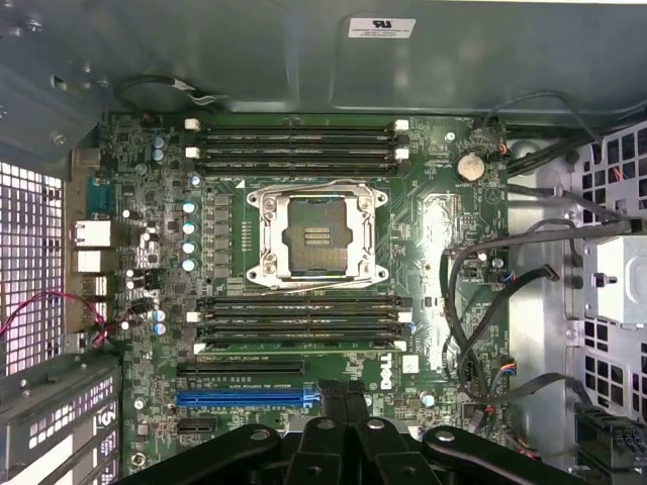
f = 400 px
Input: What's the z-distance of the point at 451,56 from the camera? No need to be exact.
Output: Roughly 0.21 metres from the viewpoint.
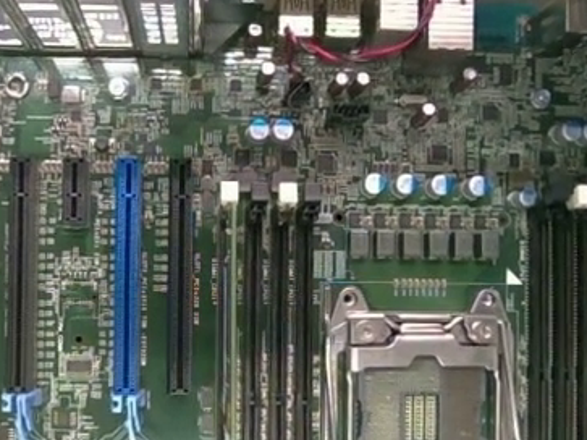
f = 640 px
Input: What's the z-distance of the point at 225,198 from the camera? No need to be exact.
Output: Roughly 0.24 metres from the viewpoint.
